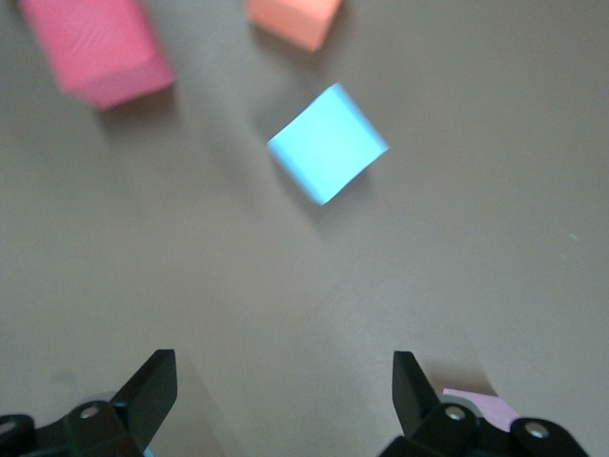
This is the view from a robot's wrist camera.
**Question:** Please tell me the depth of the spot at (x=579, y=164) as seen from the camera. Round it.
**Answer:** Around 14 inches.

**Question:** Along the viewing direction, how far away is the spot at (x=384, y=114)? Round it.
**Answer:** Around 13 inches.

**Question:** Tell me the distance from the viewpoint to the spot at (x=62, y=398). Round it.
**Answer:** Around 13 inches.

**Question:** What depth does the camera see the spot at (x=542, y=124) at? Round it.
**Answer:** Around 13 inches.

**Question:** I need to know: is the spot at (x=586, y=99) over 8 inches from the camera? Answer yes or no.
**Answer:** Yes.

